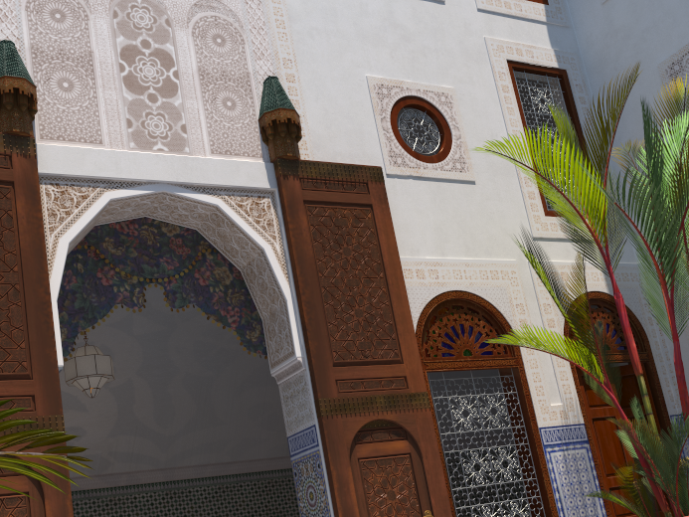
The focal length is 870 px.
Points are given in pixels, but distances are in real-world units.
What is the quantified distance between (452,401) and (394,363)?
3.25 meters

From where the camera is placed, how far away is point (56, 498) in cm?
295

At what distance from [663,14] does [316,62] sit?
203 centimetres

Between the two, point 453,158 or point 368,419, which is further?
point 453,158

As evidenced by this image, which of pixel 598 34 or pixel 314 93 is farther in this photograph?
pixel 598 34

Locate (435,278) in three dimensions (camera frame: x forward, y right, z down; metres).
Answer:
(4.33, 0.45, 0.10)

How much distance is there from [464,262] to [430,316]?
386 millimetres

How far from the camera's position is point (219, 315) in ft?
13.0

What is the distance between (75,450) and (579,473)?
2.78m

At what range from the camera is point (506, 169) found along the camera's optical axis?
4.88 meters

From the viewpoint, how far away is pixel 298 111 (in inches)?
169

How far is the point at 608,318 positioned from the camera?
4894mm

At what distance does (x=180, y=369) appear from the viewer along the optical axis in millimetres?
5957

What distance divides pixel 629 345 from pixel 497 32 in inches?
86.6

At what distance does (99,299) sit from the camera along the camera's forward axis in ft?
12.2

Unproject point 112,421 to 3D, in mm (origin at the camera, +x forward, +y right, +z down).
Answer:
(5570, -1522, 1063)

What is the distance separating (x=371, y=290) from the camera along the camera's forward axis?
402 cm

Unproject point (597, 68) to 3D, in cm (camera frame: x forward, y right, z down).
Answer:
(549, 150, -112)

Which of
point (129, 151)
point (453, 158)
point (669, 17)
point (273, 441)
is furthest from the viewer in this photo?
point (273, 441)

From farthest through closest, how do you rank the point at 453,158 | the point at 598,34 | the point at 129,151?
1. the point at 598,34
2. the point at 453,158
3. the point at 129,151

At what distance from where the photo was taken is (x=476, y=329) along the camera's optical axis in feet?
14.3

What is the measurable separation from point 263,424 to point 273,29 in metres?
2.87
